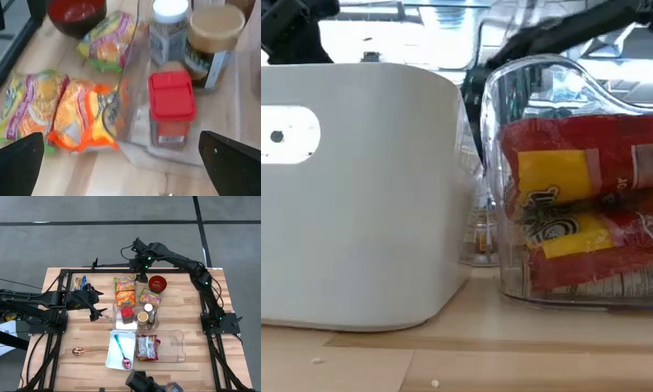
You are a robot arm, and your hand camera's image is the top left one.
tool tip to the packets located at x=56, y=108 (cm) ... 24
